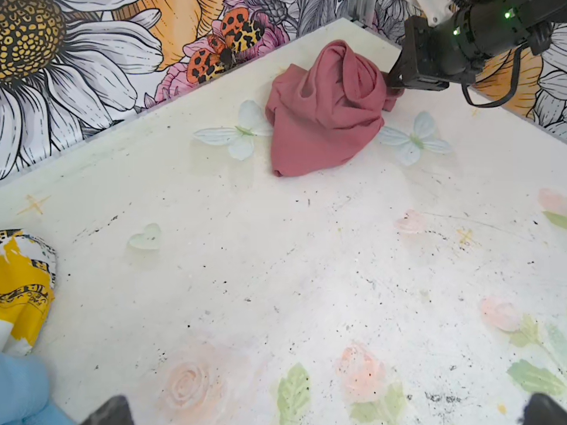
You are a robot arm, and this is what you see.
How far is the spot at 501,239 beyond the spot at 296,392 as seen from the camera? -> I'd say 3.4 in.
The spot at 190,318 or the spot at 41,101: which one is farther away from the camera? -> the spot at 41,101
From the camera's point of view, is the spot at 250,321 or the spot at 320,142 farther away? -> Looks like the spot at 320,142.
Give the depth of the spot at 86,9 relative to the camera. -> I'd estimate 18.6 in.
